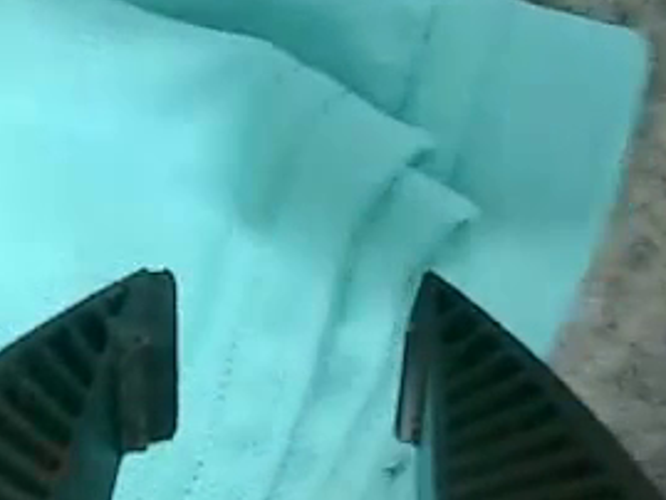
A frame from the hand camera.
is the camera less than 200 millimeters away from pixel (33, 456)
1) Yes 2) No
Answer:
1)
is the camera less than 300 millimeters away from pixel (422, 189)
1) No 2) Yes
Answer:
2)
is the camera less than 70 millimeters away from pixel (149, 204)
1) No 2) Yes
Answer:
1)
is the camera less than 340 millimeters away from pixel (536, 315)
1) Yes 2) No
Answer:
1)
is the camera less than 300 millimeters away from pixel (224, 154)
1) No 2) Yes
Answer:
2)
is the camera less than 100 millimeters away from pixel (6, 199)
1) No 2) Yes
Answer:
1)
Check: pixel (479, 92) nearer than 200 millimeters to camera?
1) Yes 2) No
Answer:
1)
